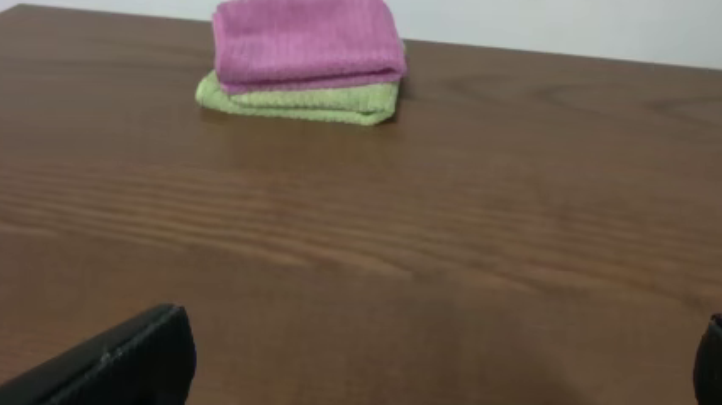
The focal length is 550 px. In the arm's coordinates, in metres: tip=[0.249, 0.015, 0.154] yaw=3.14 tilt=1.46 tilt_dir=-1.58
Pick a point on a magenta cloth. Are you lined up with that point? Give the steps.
Magenta cloth: at (299, 41)
Spot straight below the gripper: below the image
Error right in the image ≈ -0.115 m
Error up in the image ≈ 0.377 m
Image right, in the arm's axes = (cos(yaw), sin(yaw)) = (cos(3.14), sin(3.14)) = (-1.000, 0.002)
Image up, in the arm's axes = (-sin(yaw), cos(yaw)) = (-0.002, -1.000)
Move = error right × image right + error up × image up = -0.115 × (-1.000, 0.002) + 0.377 × (-0.002, -1.000) = (0.114, -0.377) m
Target = tip + move = (0.249, 0.015) + (0.114, -0.377) = (0.363, -0.362) m
Length of the move = √(0.114² + (-0.377)²) = 0.394 m
Lined up (within 0.02 m)? 0.394 ≥ 0.02, so no
